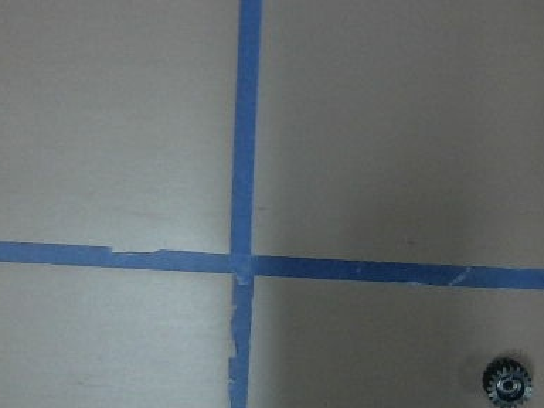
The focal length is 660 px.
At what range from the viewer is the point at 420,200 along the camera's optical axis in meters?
0.30

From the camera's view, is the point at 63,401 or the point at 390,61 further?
the point at 63,401

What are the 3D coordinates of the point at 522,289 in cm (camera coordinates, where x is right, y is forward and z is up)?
(11.7, 30.1, -4.0)

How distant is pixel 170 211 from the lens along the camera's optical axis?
313 millimetres

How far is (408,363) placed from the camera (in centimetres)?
31.1

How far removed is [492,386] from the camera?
0.30 m

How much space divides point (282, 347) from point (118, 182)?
0.11 metres

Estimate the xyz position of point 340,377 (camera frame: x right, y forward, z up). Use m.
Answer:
(0.033, 0.315, -0.085)

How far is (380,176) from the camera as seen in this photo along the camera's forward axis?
0.30m

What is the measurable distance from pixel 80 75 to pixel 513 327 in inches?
9.20

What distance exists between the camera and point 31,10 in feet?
1.01

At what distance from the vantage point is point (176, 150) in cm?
30.9

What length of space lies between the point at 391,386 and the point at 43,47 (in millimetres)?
227

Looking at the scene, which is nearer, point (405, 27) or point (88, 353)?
point (405, 27)

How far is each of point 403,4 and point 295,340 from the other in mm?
162

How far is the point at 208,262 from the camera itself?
0.31 m

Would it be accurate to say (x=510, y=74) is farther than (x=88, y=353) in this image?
No

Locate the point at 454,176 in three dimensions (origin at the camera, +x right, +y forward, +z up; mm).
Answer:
(83, 298, 13)

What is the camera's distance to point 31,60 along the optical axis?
0.31 meters

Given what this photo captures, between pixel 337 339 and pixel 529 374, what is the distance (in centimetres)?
9.3

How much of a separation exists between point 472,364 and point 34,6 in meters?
0.26
